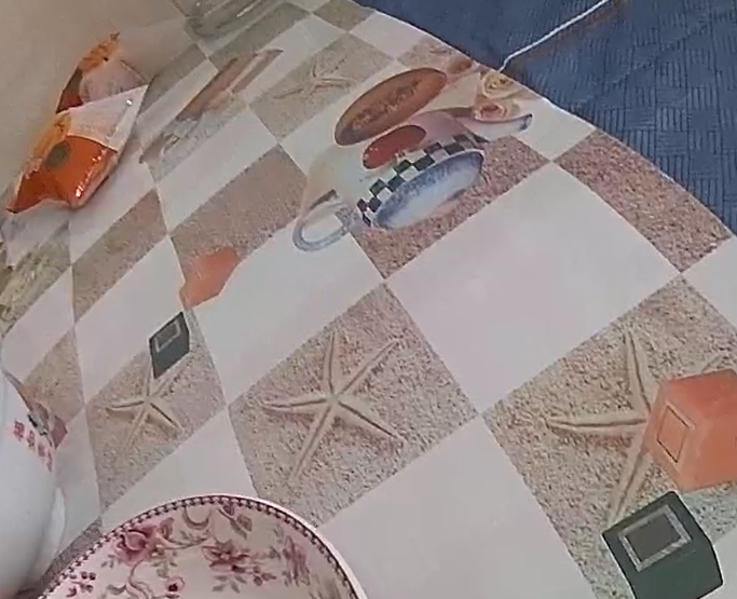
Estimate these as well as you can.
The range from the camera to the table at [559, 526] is 5 in.
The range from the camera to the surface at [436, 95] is 10 in.
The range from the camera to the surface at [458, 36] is 11 in.
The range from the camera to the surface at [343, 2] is 15 in.
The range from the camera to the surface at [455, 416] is 7 in.
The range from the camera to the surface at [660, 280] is 6 in.
